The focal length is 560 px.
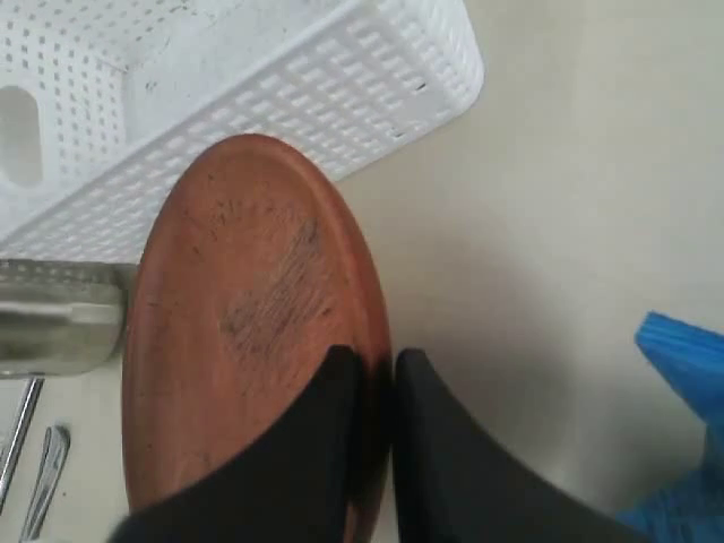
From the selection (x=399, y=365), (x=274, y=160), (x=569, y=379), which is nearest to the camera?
(x=399, y=365)

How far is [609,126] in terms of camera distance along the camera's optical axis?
7.23 inches

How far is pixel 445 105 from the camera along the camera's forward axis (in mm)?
208

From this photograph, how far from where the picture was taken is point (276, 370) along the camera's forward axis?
0.155 meters

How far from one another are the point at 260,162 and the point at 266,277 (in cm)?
3.3

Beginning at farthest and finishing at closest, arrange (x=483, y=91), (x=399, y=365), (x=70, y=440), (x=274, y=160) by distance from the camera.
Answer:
(x=70, y=440) > (x=483, y=91) > (x=274, y=160) > (x=399, y=365)

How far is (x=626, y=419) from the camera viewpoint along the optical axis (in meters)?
0.169

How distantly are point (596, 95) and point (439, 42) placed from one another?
0.057m

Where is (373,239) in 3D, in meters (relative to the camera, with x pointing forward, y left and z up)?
(0.225, -0.005, 0.004)

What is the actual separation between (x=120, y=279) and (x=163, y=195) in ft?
0.319

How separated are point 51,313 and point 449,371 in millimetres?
180

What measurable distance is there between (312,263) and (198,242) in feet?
0.196

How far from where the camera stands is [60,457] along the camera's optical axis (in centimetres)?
30.7

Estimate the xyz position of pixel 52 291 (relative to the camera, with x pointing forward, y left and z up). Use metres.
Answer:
(0.255, 0.140, -0.019)

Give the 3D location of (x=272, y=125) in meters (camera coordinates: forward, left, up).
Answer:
(0.193, 0.031, 0.043)

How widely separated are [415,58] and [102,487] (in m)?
0.260

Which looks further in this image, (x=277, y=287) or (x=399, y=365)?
(x=277, y=287)

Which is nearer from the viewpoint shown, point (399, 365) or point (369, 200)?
point (399, 365)

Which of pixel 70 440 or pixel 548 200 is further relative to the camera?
pixel 70 440

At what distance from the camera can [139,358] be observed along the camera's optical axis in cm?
20.7

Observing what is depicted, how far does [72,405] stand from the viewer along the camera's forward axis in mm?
310

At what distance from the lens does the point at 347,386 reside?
9.8cm

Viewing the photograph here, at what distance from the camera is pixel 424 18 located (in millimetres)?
161
